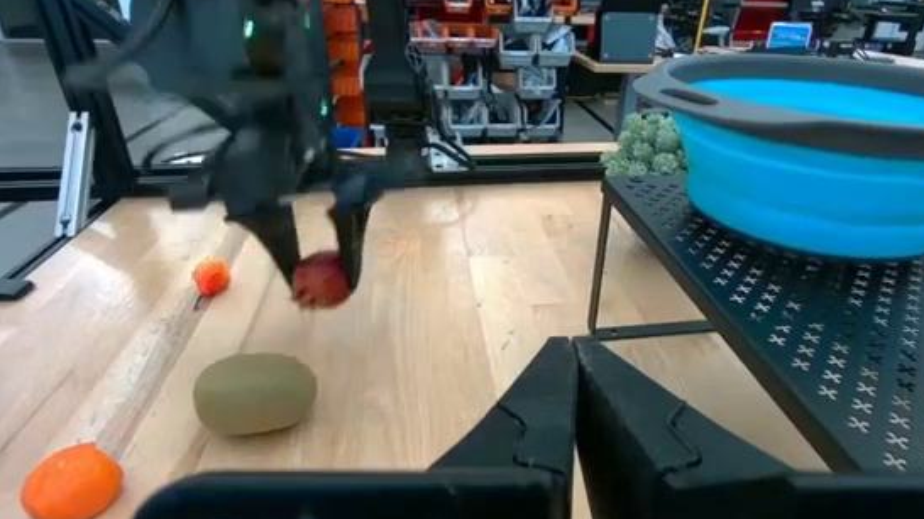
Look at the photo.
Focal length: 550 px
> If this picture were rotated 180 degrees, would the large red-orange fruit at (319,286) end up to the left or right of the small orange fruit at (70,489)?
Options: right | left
left
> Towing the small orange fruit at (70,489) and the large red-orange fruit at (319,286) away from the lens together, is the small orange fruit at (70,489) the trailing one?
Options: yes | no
yes
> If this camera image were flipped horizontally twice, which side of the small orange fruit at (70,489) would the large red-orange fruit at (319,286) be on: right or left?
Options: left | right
right
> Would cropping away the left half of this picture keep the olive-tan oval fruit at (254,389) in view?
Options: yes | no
no
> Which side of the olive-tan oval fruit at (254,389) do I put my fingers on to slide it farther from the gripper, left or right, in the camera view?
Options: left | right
right
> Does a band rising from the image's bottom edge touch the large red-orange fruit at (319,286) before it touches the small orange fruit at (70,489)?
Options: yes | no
no
